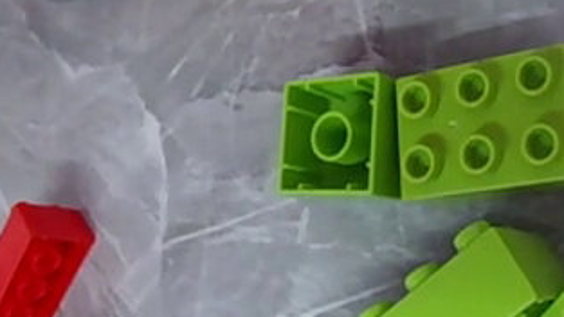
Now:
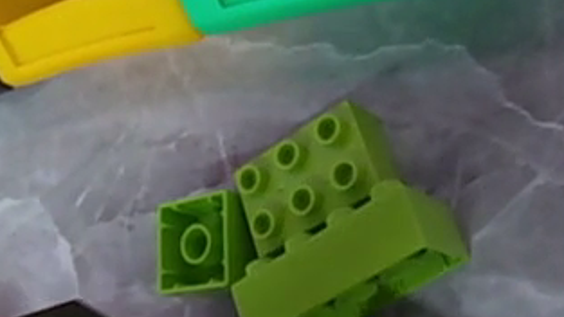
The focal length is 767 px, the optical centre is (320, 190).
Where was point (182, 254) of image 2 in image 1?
[313, 148]
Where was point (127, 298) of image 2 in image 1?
[227, 192]
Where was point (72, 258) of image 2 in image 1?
[161, 139]
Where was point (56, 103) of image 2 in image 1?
out of view
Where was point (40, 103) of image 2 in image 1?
out of view
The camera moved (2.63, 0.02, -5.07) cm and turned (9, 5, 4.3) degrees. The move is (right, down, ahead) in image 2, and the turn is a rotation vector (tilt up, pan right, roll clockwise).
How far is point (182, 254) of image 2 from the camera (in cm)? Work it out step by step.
Same point in image 1: (313, 148)
Lens distortion: small
With the camera's turn undone = (313, 148) rotated by (-9, -5, -4.3) degrees = (247, 272)
Parallax in x = 247 - 182 = 65 px
Pixels from centre = 247 - 320 = -73 px
Depth = (focal length × move right - pixels from centre × move ahead) / parallax = (767 × 2.63 - (-73) × (-5.07)) / 65 = (2017.21 - 370.11) / 65 = 1647.1 / 65 = 25.3 cm
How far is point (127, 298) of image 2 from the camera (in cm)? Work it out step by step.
Same point in image 1: (227, 192)
Lens distortion: too large to triangulate
Depth by eye ≈ 29.8 cm
